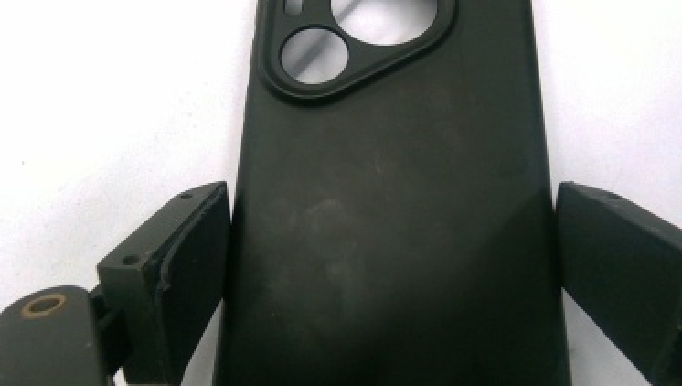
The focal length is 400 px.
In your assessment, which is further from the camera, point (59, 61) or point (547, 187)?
point (59, 61)

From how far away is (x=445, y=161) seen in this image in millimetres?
87

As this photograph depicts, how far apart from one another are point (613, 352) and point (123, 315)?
10.5 cm

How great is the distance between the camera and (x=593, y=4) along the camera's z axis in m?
0.120

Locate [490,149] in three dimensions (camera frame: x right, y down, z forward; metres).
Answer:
(0.034, -0.010, 0.090)

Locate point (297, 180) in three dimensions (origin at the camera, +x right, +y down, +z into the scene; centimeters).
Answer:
(-1.0, -0.3, 8.9)

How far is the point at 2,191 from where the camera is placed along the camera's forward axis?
111mm

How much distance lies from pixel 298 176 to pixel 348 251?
0.066 feet

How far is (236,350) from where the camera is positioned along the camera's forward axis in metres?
0.083

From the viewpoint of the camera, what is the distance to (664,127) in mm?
108

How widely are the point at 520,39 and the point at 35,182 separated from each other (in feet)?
0.455

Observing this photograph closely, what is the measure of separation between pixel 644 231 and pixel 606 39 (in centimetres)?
8.0

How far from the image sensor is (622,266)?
68mm

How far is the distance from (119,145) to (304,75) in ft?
0.184

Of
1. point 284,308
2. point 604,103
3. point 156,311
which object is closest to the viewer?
point 156,311

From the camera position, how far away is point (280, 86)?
0.318 ft

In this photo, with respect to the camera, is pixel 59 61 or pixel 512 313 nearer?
pixel 512 313

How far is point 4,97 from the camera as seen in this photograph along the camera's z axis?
0.120 metres

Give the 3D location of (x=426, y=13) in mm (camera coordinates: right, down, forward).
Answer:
(25, -52, 115)

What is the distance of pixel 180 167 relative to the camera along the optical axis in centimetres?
11.1

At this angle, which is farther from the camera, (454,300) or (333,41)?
(333,41)

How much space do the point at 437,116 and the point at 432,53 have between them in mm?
24

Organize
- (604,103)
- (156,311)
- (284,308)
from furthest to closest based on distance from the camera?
(604,103) → (284,308) → (156,311)
